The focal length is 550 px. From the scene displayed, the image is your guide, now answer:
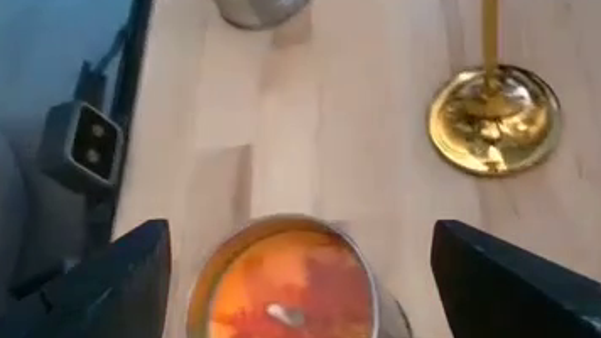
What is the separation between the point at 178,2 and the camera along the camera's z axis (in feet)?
1.386

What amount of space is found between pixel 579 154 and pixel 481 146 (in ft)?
0.152

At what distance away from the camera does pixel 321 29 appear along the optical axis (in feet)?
1.202

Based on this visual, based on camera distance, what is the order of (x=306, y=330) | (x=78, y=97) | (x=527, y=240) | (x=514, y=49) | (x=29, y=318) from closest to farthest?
(x=29, y=318) → (x=306, y=330) → (x=527, y=240) → (x=514, y=49) → (x=78, y=97)

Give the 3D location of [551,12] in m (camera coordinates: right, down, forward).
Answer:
(0.143, -0.090, 0.320)

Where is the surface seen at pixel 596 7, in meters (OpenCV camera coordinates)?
(0.165, -0.090, 0.312)

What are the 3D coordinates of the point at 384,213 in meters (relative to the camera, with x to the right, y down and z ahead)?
(0.044, 0.024, 0.299)

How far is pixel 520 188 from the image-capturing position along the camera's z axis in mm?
283

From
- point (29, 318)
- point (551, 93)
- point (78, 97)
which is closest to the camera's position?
point (29, 318)

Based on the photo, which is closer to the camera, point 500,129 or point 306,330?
point 306,330

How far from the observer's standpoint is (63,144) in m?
0.318

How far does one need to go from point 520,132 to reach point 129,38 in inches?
11.68

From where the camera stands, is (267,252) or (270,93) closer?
(267,252)

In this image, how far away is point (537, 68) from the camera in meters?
0.308

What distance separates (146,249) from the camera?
0.088 m

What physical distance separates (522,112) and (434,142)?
46 millimetres

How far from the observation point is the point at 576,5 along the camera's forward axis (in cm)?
31.7

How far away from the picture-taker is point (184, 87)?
38.3 cm

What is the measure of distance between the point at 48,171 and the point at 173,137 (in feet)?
0.273

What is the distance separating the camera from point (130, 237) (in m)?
0.095

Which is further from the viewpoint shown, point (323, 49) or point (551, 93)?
point (323, 49)

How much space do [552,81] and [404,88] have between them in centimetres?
7.9

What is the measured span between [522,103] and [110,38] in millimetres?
311
